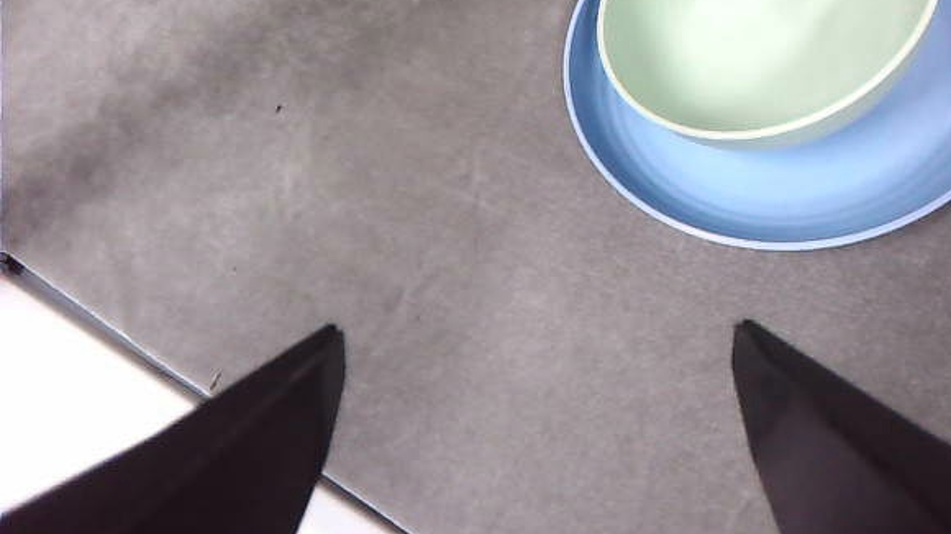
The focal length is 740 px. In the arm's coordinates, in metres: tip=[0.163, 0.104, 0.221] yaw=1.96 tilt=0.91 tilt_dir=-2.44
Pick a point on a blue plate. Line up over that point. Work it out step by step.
Blue plate: at (850, 187)
Spot straight below the gripper: (724, 471)
Error right in the image ≈ 0.065 m
Error up in the image ≈ 0.109 m
Image right, in the arm's axes = (cos(yaw), sin(yaw)) = (cos(1.96), sin(1.96)) = (-0.379, 0.925)
Image up, in the arm's axes = (-sin(yaw), cos(yaw)) = (-0.925, -0.379)
Move = error right * image right + error up * image up = 0.065 * (-0.379, 0.925) + 0.109 * (-0.925, -0.379) = (-0.125, 0.019) m
Goal = tip + move = (0.163, 0.104) + (-0.125, 0.019) = (0.038, 0.123) m
Distance to move = sqrt((-0.125)^2 + 0.019^2) = 0.126 m
Lined up to begin with (within 0.02 m)? 0.126 >= 0.02, so no
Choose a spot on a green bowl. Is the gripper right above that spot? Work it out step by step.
Green bowl: at (763, 33)
Spot straight below the gripper: (724, 471)
Error right in the image ≈ 0.041 m
Error up in the image ≈ 0.186 m
Image right, in the arm's axes = (cos(yaw), sin(yaw)) = (cos(1.96), sin(1.96)) = (-0.379, 0.925)
Image up, in the arm's axes = (-sin(yaw), cos(yaw)) = (-0.925, -0.379)
Move = error right * image right + error up * image up = 0.041 * (-0.379, 0.925) + 0.186 * (-0.925, -0.379) = (-0.188, -0.033) m
Goal = tip + move = (0.163, 0.104) + (-0.188, -0.033) = (-0.025, 0.071) m
Distance to move = sqrt((-0.188)^2 + (-0.033)^2) = 0.191 m
Lined up (within 0.02 m)? 0.191 >= 0.02, so no
